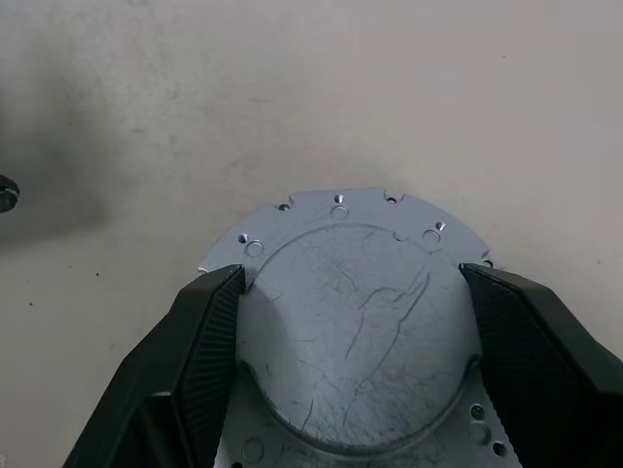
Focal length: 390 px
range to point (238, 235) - 10.4 cm.
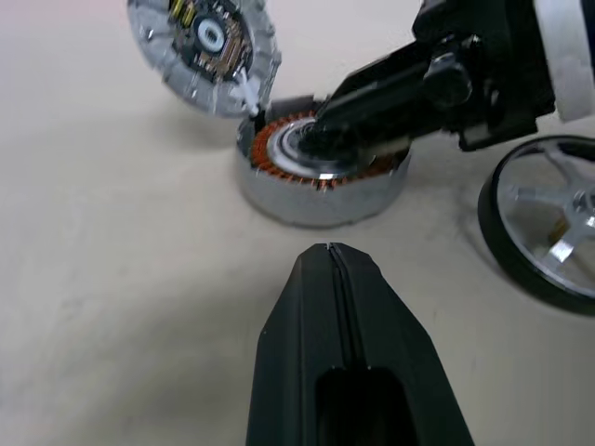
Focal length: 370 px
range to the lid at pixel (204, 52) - 19.7 cm.
